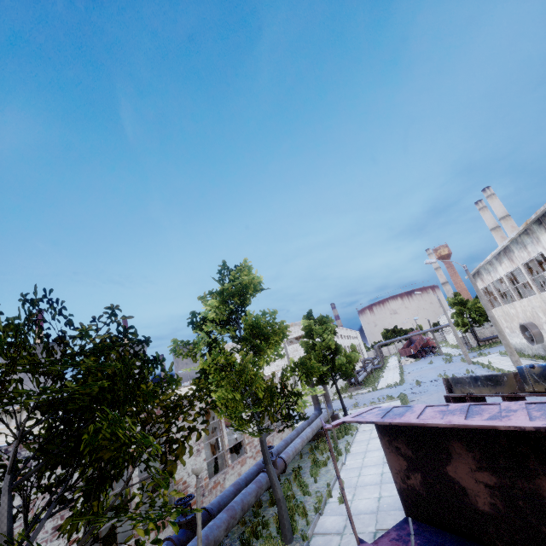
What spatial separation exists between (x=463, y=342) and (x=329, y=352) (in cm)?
4509

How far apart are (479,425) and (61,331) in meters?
7.32

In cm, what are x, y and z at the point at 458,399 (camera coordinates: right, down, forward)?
(795, 543, 1170)

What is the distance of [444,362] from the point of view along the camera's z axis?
1678 inches

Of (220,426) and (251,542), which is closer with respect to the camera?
(251,542)

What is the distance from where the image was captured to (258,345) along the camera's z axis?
32.0 feet

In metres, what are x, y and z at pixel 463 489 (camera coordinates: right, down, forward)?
(4.61, 5.23, 6.60)

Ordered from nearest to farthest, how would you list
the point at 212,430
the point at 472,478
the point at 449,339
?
the point at 472,478 → the point at 212,430 → the point at 449,339

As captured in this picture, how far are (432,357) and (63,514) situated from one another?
62.5m

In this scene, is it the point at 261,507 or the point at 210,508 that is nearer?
the point at 210,508

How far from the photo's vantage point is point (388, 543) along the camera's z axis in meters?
7.21

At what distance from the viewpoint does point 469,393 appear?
1095 cm

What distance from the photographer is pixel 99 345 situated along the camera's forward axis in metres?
4.50

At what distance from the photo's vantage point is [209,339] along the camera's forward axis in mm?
10906

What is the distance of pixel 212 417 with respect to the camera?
18.8 metres

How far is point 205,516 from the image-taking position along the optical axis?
9.18m

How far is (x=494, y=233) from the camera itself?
69562 millimetres

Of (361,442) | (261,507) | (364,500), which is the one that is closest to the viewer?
(364,500)

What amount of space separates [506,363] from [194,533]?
108ft

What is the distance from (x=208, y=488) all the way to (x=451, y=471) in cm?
1062

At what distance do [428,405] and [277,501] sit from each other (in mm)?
5890

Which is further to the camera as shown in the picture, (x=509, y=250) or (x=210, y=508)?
(x=509, y=250)

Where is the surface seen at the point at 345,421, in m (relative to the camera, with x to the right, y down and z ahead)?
(2.15, 4.43, 8.12)
